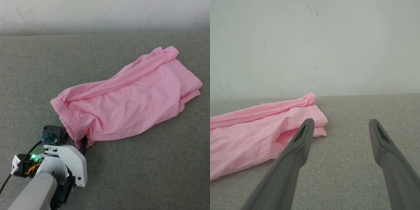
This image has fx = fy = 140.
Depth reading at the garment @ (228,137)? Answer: approx. 26.3cm
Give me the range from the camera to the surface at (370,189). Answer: approx. 16.5cm
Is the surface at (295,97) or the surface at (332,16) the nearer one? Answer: the surface at (332,16)
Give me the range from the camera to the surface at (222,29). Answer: approx. 47.7cm
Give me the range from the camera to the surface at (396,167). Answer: approx. 6.5cm
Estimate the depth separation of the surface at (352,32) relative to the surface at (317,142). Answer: approx. 15.0cm
